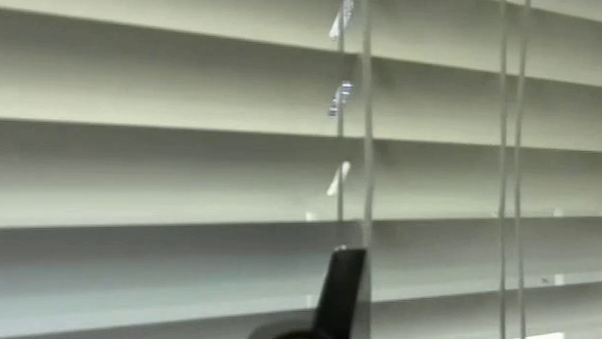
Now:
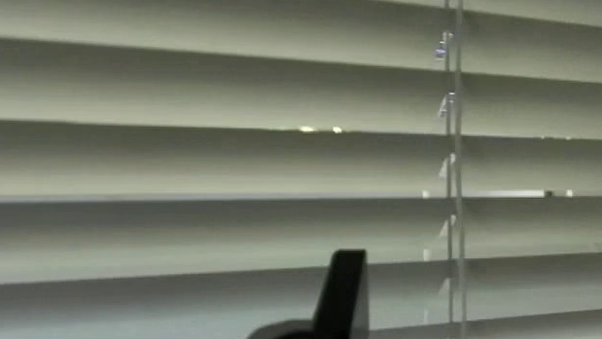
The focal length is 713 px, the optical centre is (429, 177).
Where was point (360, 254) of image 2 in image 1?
on the gripper
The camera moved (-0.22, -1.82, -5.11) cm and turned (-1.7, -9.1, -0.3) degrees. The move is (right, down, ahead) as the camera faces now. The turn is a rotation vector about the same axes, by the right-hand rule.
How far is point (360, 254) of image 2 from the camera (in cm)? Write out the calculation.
Same point in image 1: it moves with the camera, so can't triangulate
Depth ~ 15.3 cm
